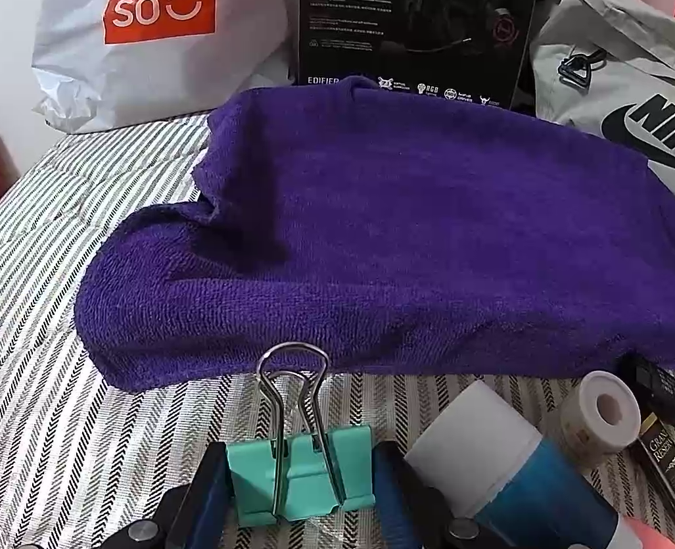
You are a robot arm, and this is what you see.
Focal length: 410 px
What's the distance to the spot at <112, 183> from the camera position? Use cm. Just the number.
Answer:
23.8
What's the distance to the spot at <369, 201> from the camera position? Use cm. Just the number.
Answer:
21.7
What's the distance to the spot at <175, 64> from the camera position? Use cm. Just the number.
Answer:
27.0
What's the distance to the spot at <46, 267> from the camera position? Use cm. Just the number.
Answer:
17.8
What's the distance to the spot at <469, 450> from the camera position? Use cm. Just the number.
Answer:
9.2
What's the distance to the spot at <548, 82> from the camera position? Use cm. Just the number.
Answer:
33.0
